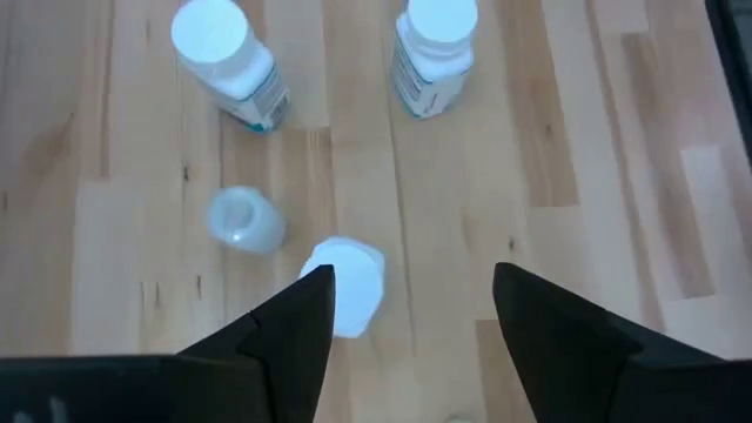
[request] How far in front of the end effector tip, along its axis, is the small white-capped bottle @ [347, 282]?
[reply] 0.058 meters
[request] Gripper aimed at the small white-capped bottle @ [347, 282], within 0.03 meters? Yes or no?
[reply] no
